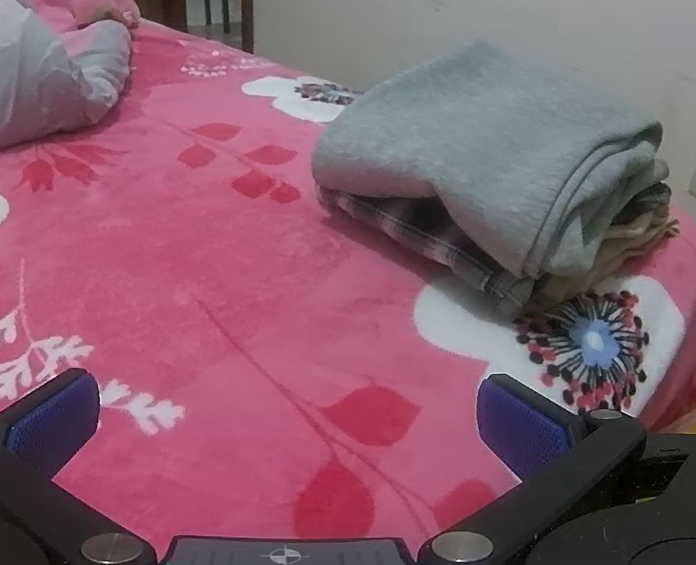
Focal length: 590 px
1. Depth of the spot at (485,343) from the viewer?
Close to 387 millimeters.
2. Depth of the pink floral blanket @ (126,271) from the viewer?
Close to 440 millimeters.
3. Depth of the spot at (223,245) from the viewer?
Close to 480 millimeters.
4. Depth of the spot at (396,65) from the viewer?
Close to 1634 millimeters.
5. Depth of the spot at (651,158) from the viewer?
Close to 435 millimeters.
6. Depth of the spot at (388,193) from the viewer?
Close to 438 millimeters.
